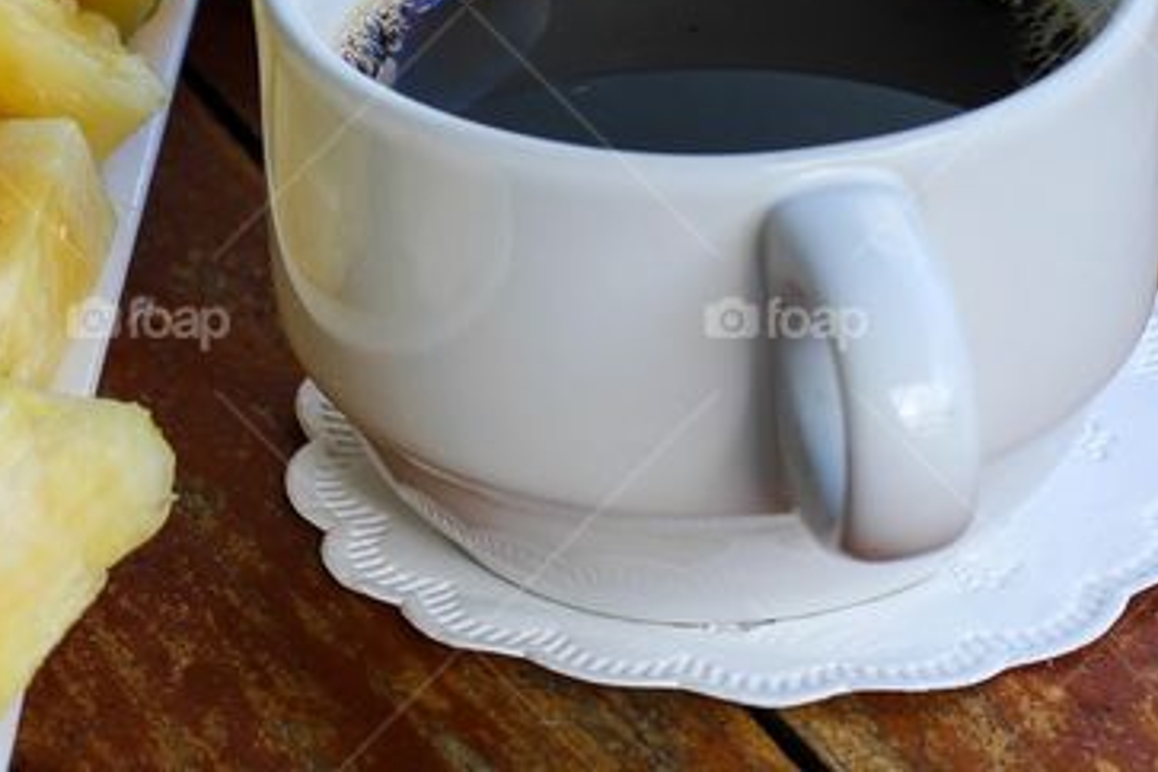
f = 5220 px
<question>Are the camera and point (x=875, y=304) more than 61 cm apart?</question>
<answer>no</answer>
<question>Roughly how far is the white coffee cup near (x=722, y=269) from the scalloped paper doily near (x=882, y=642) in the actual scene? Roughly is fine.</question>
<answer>Roughly 5 cm in a straight line.</answer>
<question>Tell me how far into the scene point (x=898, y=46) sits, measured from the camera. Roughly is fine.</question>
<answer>Approximately 51 cm.</answer>
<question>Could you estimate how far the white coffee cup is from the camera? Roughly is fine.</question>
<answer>The depth is 47 cm.</answer>
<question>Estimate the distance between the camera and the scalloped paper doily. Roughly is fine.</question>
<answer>Estimated at 50 cm.</answer>
